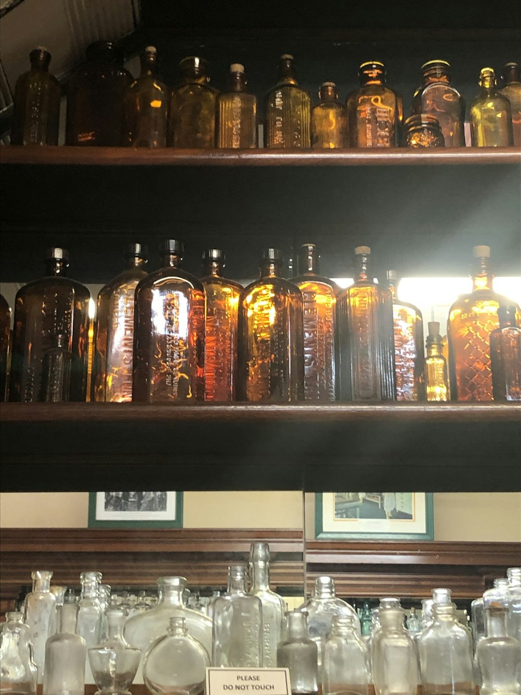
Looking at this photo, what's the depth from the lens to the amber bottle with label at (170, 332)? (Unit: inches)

62.5in from the camera.

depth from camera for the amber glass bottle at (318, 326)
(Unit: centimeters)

Approximately 164.0cm.

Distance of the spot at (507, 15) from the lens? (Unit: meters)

Depth: 1.927m.

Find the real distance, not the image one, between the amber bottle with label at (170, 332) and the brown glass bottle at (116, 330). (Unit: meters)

My estimate is 0.091m.

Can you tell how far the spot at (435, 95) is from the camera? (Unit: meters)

It's roughly 1.728m from the lens.

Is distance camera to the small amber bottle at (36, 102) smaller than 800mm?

nope

